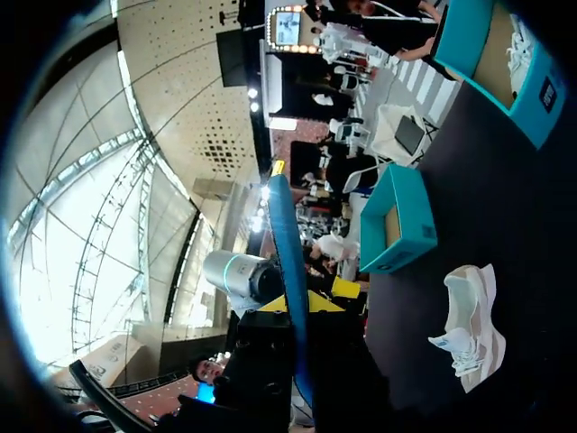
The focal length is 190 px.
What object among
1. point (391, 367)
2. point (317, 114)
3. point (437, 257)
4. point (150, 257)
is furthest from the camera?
point (317, 114)

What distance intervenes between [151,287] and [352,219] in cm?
577.8

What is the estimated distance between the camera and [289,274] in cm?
8.3

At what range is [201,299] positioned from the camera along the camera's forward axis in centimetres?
555.6

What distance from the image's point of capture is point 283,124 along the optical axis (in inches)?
241.24

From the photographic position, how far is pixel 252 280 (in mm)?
343

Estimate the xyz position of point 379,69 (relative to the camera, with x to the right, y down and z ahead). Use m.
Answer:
(1.699, -3.359, 2.900)

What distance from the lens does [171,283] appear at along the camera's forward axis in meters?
4.695

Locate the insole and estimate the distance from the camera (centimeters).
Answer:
(284, 244), 8.2 centimeters

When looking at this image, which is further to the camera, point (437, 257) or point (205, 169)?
point (205, 169)

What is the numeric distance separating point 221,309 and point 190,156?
5.631 m

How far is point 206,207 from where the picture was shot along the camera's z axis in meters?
6.247

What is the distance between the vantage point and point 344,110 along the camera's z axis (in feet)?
17.208

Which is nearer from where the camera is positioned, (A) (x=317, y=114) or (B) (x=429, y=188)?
(B) (x=429, y=188)

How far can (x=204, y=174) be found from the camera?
20.216 ft

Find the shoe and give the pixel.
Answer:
(473, 319)

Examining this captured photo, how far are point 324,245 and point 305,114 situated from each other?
5015 millimetres

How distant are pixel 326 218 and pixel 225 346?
6085mm

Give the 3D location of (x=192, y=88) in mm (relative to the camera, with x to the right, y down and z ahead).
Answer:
(-3043, -3707, 3660)
